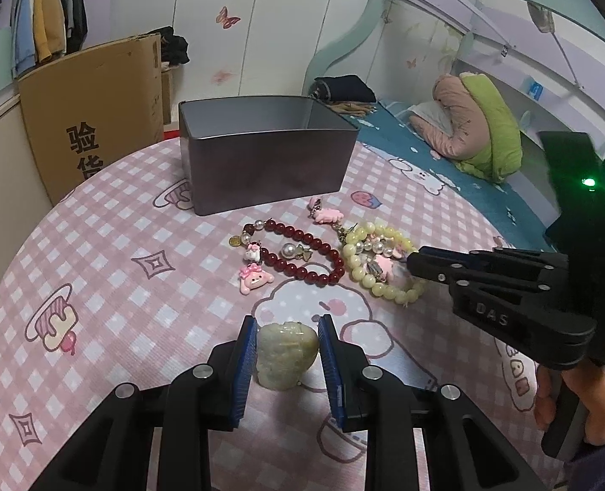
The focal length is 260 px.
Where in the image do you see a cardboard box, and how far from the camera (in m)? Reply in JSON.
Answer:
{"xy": [93, 112], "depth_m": 0.509}

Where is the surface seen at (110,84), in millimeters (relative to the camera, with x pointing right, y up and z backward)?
(-516, 454, -477)

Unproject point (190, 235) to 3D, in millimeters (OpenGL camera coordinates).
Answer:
(-84, 8, -186)

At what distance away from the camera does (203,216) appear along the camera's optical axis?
0.20 m

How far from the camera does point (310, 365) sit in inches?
4.73

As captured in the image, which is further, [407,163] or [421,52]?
[421,52]

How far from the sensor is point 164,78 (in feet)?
2.73

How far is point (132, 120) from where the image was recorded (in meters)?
0.60

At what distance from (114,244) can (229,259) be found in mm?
94

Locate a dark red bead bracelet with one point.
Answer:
(310, 249)

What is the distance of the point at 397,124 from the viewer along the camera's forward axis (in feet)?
4.71

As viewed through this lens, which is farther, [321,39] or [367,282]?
[321,39]

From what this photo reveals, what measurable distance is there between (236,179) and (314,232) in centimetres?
7.5

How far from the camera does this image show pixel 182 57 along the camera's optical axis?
2.945 ft

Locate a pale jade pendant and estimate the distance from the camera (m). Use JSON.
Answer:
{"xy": [285, 353], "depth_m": 0.114}

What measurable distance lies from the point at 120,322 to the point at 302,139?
18.2cm

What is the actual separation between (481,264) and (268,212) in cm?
17.3

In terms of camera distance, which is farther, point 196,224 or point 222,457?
point 196,224

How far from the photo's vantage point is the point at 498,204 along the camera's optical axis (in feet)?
3.54

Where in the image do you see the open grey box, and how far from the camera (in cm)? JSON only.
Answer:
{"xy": [265, 155], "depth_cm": 19.0}

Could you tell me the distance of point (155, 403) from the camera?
0.06m

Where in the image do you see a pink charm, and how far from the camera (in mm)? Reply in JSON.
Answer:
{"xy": [327, 215], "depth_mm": 220}
